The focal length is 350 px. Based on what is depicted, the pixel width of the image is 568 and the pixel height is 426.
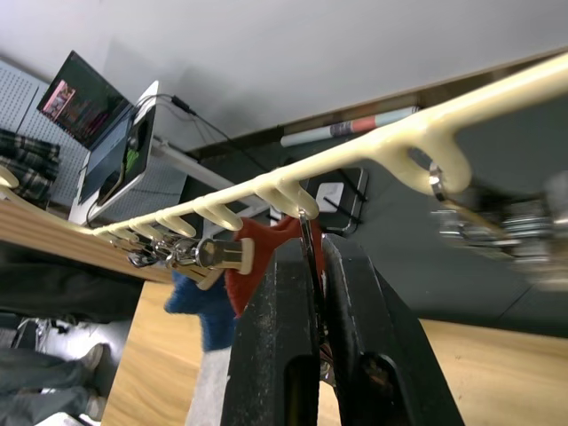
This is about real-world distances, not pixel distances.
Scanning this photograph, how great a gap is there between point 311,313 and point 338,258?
0.019 m

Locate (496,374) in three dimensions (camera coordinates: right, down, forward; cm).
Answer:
(15.3, 11.7, 24.7)

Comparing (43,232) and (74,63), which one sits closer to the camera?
(43,232)

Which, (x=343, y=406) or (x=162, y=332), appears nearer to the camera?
(x=343, y=406)

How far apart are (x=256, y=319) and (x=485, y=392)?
25.9cm

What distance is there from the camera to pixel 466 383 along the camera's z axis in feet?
0.839

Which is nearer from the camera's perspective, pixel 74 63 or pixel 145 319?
pixel 145 319

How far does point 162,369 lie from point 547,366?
47.6 centimetres

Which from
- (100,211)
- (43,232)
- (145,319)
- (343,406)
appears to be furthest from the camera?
(100,211)

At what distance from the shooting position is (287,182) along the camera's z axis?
9.8cm

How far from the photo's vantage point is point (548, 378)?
0.748 feet

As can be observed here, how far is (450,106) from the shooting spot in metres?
0.068

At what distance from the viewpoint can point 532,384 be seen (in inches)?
9.14

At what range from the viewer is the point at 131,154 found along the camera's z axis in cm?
103.4

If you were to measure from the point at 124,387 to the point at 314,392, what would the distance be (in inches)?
24.80

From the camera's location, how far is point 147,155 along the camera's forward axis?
965 millimetres

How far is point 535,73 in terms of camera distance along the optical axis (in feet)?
0.199

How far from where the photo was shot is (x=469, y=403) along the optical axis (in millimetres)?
250

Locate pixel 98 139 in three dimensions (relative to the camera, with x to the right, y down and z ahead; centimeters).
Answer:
(-73.2, -28.3, 134.2)

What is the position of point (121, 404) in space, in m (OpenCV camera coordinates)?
(-0.265, 0.312, 0.554)

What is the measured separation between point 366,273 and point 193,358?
46.5cm

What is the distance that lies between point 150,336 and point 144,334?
2.3 centimetres

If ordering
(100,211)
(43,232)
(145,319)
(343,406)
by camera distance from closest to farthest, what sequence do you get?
(343,406) → (43,232) → (145,319) → (100,211)
